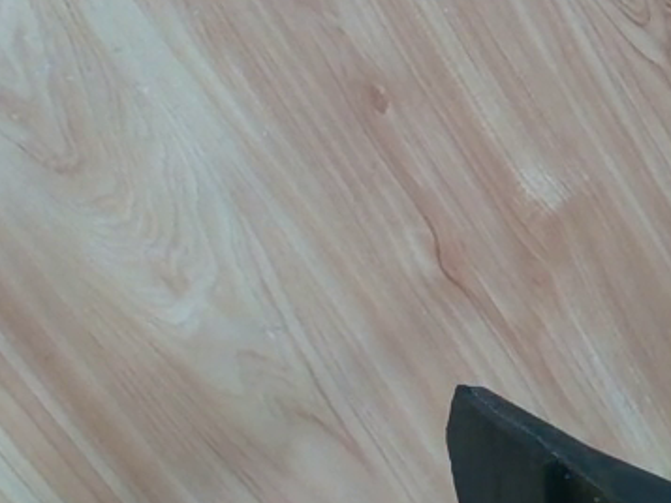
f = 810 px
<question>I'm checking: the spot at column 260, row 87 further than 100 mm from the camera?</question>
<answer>Yes.</answer>
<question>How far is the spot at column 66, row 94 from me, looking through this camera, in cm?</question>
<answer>24.0</answer>
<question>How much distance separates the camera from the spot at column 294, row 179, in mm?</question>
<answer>263</answer>
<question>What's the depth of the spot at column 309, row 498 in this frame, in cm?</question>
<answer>26.2</answer>
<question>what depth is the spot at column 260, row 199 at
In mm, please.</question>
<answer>259</answer>
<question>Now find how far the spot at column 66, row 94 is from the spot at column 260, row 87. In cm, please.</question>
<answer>6.1</answer>
